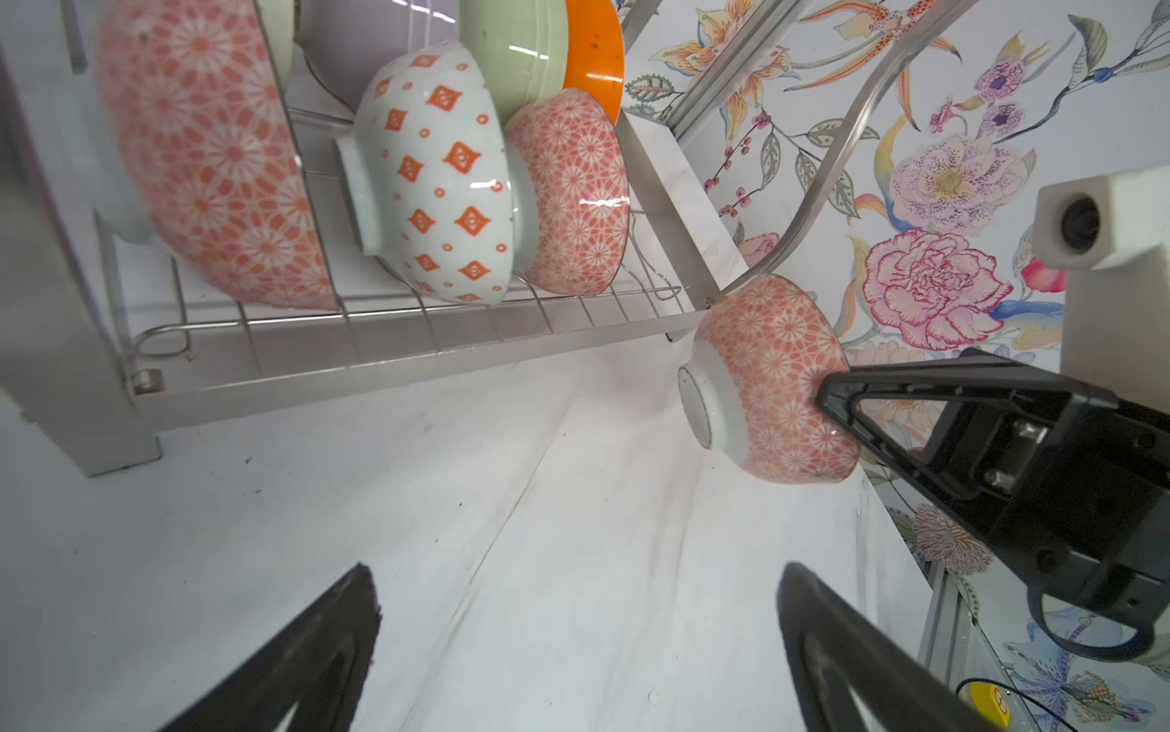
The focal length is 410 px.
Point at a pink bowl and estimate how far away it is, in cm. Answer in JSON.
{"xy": [189, 95], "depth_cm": 11.0}
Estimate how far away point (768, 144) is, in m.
0.641
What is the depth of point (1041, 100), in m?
0.442
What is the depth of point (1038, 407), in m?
0.153
